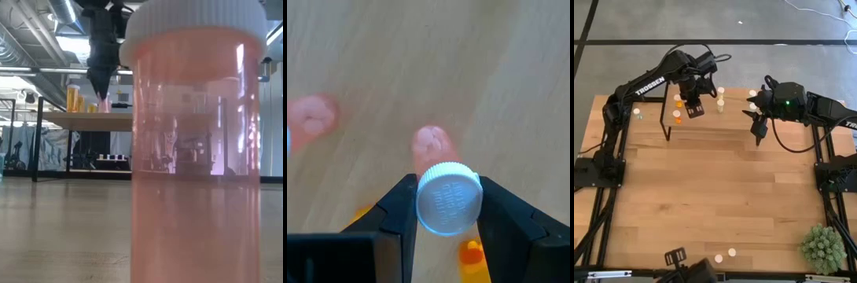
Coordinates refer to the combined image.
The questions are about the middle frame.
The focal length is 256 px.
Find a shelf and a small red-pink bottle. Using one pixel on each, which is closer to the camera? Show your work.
Shelf: at (552, 87), depth ≈ 14.3 cm
Small red-pink bottle: at (437, 169), depth ≈ 9.3 cm
Compare the depths: 9.3 < 14.3
Answer: small red-pink bottle
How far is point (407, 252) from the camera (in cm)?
6.5
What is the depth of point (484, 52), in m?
0.139
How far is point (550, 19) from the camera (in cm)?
13.3
